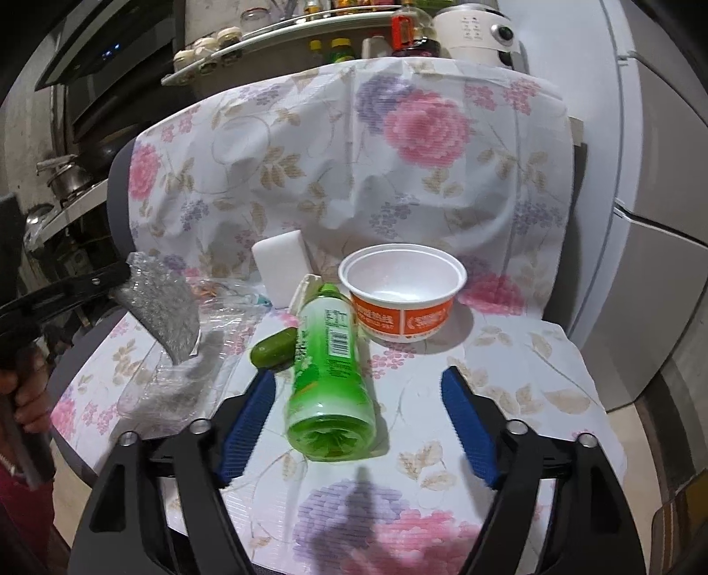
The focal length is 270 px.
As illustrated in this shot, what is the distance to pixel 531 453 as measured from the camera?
0.187 feet

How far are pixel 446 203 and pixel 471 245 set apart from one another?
66mm

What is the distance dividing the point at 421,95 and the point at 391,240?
0.682 ft

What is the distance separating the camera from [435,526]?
0.460 feet

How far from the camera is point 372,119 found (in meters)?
0.292

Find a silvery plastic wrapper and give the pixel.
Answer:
(162,310)

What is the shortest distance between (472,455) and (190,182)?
1.516 feet

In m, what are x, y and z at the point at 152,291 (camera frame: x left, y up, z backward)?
(0.187, 0.010, -0.201)

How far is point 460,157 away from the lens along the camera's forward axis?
0.289m

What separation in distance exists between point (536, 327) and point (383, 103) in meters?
0.353

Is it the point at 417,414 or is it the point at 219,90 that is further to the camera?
the point at 219,90

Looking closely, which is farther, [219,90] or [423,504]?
[219,90]

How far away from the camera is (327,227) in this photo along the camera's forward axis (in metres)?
0.360

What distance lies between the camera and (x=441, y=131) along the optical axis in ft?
0.926

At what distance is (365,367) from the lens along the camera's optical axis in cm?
28.7

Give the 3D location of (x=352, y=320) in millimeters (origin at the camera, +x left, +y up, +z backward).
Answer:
(4, -19, -273)

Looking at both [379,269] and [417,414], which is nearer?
[417,414]

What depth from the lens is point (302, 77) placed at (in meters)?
0.284

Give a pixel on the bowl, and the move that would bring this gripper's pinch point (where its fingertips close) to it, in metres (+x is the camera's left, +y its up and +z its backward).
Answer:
(403,292), offset (-0.063, 0.049, -0.237)

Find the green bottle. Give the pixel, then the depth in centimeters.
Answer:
(328, 367), 20.4 centimeters
